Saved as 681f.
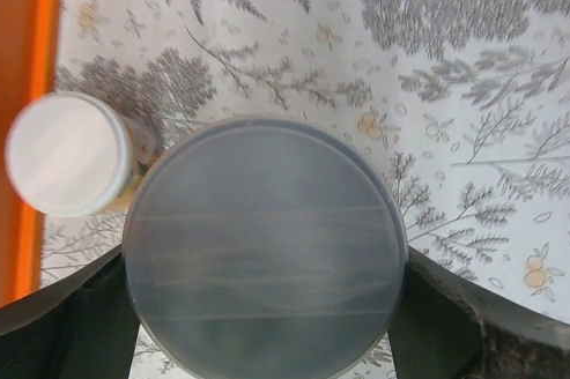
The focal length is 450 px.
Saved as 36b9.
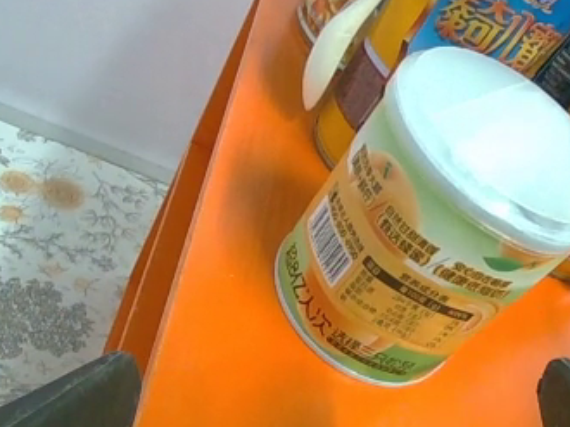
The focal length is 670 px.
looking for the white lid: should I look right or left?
right
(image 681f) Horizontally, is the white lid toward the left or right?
left
